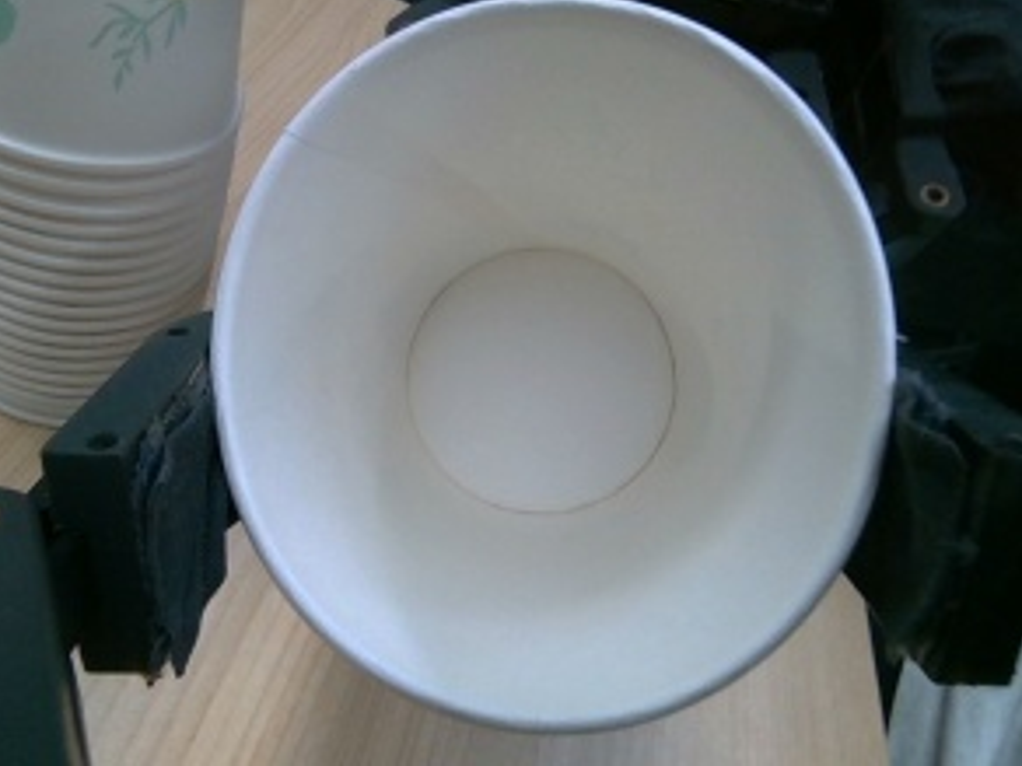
Input: How wide do my fingers need to spread to hold the empty cup? Tell me briefly.
Output: 0.073 metres wide.
Input: how far away is the empty cup from the camera in this shot
Tell me briefly.
Output: Somewhere near 0.130 metres.
